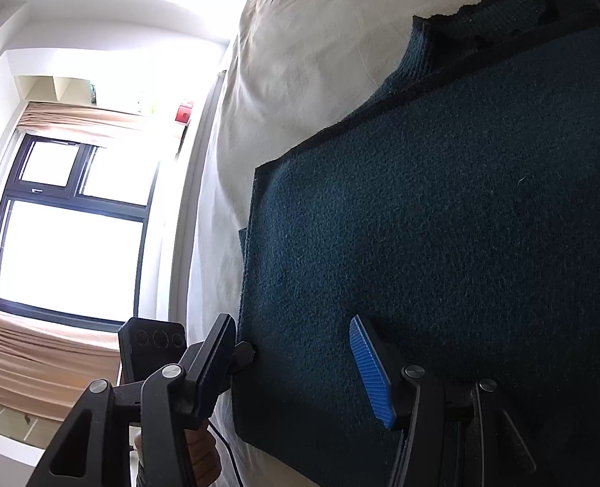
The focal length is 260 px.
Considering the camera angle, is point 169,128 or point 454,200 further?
point 169,128

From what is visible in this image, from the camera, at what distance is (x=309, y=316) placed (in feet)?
0.599

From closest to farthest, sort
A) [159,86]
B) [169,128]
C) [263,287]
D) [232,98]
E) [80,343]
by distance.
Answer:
[263,287]
[232,98]
[80,343]
[159,86]
[169,128]

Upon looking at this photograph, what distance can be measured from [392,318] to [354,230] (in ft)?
0.196

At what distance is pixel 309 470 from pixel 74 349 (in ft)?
6.382

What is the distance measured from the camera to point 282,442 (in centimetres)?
19.0

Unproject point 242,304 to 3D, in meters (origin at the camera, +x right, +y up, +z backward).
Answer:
(-0.063, -0.068, -0.283)

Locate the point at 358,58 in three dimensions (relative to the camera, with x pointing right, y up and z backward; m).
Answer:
(0.055, 0.171, -0.194)

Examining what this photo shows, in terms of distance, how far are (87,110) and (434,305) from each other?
2511 millimetres

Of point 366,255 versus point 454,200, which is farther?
point 366,255

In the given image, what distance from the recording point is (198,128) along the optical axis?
1.347m

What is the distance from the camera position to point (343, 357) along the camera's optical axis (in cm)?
14.8

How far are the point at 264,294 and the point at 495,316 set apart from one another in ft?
0.658

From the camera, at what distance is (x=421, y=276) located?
4.67 inches

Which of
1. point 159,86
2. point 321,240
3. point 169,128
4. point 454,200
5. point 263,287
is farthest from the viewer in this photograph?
point 169,128

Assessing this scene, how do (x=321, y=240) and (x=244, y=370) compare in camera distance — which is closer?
(x=321, y=240)

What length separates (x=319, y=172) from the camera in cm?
20.7

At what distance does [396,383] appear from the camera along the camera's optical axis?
0.072 meters

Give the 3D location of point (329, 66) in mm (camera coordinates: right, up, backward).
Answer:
(33, 188, -232)

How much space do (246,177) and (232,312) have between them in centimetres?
18.8

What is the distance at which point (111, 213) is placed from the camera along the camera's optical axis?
1691 mm

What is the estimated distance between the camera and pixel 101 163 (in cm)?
166.4

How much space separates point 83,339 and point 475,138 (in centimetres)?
210.3
